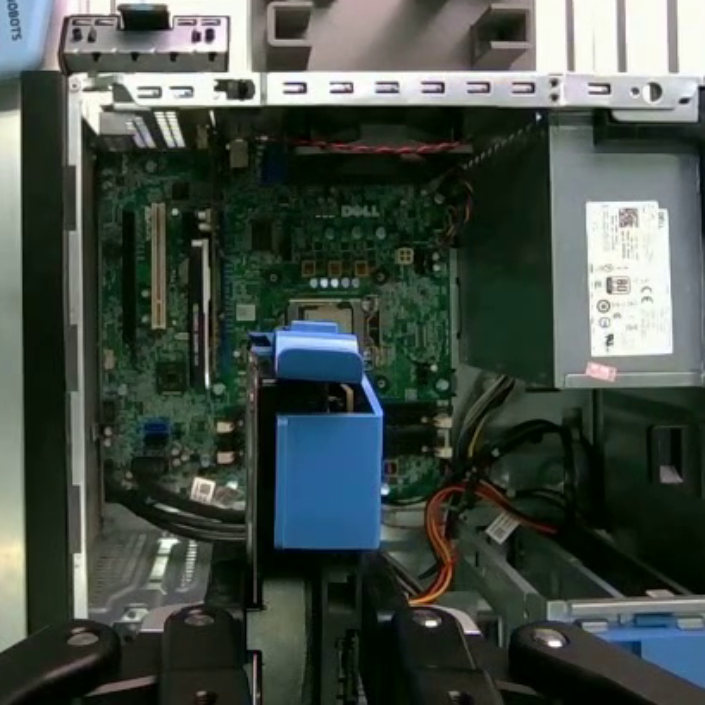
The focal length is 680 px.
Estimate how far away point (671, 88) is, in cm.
32.8
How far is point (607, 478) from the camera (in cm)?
46.8
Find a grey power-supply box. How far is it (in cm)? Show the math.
Pixel: (583, 281)
Endpoints: (585, 114), (585, 386)
Apparent size = 386 - 114 = 272 px
True size ~ 13.7 cm
Distance = focal length * true size / apparent size = 680 * 13.7 / 272 = 34.2 cm
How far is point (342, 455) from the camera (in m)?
0.121
